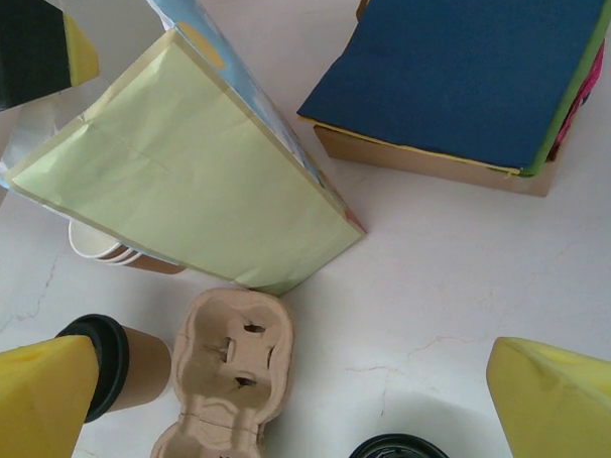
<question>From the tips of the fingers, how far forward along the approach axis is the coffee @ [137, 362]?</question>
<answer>~18.1 cm.</answer>
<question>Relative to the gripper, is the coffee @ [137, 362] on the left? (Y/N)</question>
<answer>Y.</answer>
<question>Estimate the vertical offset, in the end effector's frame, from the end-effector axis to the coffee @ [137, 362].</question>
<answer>19.8 cm down.</answer>
